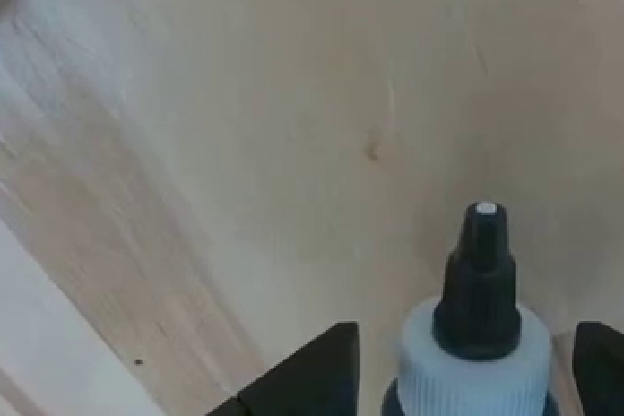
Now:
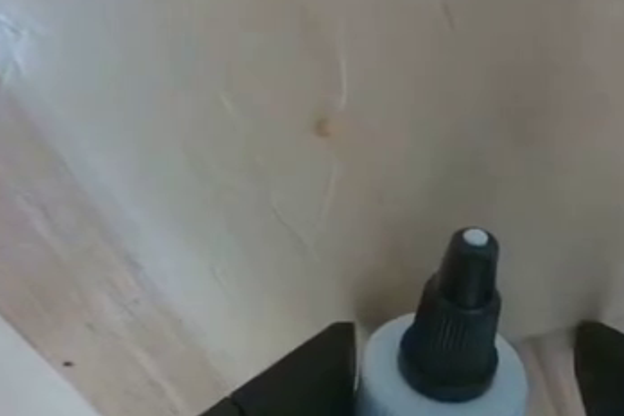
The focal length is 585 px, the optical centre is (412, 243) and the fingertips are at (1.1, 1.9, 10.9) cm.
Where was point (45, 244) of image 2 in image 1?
[130, 255]
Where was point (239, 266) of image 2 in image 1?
[295, 273]
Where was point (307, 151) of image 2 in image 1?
[359, 172]
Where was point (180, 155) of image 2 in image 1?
[251, 176]
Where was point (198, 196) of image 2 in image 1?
[264, 212]
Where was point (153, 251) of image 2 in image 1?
[222, 261]
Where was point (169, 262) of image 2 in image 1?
[235, 271]
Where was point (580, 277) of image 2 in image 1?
[592, 277]
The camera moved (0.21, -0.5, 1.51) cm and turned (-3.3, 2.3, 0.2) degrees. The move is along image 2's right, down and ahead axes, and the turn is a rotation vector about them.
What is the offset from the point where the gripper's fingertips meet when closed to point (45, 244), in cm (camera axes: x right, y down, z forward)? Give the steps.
Same point in image 1: (130, 255)
Lens distortion: small
Without the rotation = (130, 255) rotated by (3.3, -2.3, -0.2) degrees = (100, 222)
Parallax in x = 100 - 45 = 55 px
Pixels from centre = 100 - 412 = -312 px
Depth = (focal length * move right - pixels from centre * move ahead) / parallax = (585 * 0.21 - (-312) * 1.51) / 55 = (122.85 - (-471.12)) / 55 = 593.97 / 55 = 10.8 cm
Right of the camera = (x - centre x) * depth / focal length = (45 - 412) * 10.8 / 585 = -6.8 cm
Down from the camera = (y - centre y) * depth / focal length = (244 - 243) * 10.8 / 585 = 0.0 cm
From the fingertips = (right, down, depth) - fingertips = (-6.8, 0.0, 10.8) - (1.1, 1.9, 10.9) = (-7.9, -1.9, -0.1) cm
Is that point where the fingertips would close? no
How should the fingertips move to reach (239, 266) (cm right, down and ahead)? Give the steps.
Same point in image 1: (295, 273)
Lens distortion: small
Without the rotation = (295, 273) rotated by (3.3, -2.3, -0.2) degrees = (271, 240)
Parallax in x = 271 - 239 = 32 px
Pixels from centre = 271 - 412 = -141 px
Depth = (focal length * move right - pixels from centre * move ahead) / parallax = (585 * 0.21 - (-141) * 1.51) / 32 = (122.85 - (-212.91)) / 32 = 335.76 / 32 = 10.5 cm
Right of the camera = (x - centre x) * depth / focal length = (239 - 412) * 10.5 / 585 = -3.1 cm
Down from the camera = (y - centre y) * depth / focal length = (266 - 243) * 10.5 / 585 = 0.4 cm
From the fingertips = (right, down, depth) - fingertips = (-3.1, 0.4, 10.5) - (1.1, 1.9, 10.9) = (-4.2, -1.5, -0.4) cm
Is that point where the fingertips would close? maybe
